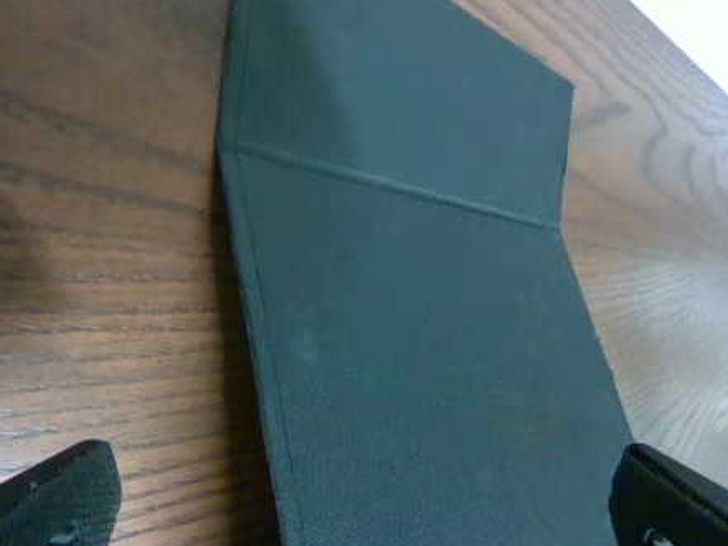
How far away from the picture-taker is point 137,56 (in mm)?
131

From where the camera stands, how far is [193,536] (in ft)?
0.500

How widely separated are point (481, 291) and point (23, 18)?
17.7 centimetres

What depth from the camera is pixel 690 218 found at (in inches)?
18.30

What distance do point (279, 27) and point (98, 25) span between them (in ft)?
0.172

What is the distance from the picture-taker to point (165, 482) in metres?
0.145

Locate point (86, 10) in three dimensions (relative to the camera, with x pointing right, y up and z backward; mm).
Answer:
(-64, 60, -122)

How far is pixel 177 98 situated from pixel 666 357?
448mm

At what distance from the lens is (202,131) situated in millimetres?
145

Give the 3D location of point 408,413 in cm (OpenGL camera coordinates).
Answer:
(1.4, -4.5, -17.1)

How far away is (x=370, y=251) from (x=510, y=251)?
96mm

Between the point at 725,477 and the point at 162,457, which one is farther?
the point at 725,477

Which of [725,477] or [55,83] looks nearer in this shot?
[55,83]

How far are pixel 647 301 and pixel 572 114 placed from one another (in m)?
0.184

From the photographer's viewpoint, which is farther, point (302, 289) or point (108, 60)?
point (302, 289)

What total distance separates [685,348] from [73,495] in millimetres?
532

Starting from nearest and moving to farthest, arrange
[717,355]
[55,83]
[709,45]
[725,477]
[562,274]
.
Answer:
[55,83]
[562,274]
[709,45]
[717,355]
[725,477]

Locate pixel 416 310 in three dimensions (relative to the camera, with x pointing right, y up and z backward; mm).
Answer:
(19, -14, -193)

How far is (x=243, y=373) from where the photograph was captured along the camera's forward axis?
0.160 meters

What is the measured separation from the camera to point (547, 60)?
27.1 cm

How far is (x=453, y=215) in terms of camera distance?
8.83 inches

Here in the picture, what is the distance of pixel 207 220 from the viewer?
148mm

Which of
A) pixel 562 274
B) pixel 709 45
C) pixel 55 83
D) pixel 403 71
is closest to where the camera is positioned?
pixel 55 83
